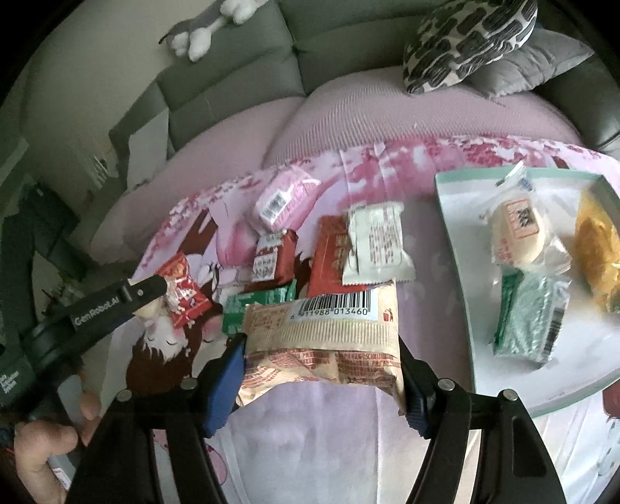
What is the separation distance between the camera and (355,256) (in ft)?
0.685

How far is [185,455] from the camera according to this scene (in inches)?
1.61

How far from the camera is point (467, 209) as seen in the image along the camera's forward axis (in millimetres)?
206

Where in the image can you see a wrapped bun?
(519, 232)

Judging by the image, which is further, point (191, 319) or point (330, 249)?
point (191, 319)

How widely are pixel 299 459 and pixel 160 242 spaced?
17.69 inches

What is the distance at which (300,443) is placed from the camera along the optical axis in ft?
0.531

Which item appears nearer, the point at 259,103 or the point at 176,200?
the point at 176,200

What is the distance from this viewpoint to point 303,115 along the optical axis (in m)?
0.500

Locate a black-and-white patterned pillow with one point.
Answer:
(465, 39)

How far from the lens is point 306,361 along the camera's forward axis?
8.8 cm

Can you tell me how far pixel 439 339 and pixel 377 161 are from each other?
0.244 m

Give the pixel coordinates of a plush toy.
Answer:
(202,35)

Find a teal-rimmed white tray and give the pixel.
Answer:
(449, 232)

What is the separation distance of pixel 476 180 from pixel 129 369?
53.7cm

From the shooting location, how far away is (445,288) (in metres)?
0.182

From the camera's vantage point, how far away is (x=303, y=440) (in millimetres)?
162

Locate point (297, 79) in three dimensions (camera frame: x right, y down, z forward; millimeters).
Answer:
(-65, -756, 701)

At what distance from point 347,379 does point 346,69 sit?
938 mm

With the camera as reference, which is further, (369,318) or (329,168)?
(329,168)

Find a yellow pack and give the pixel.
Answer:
(597,252)

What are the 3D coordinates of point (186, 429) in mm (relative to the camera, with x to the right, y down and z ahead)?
(-36, 44, 50)

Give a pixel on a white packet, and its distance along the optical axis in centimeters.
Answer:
[376,244], 20.5 centimeters
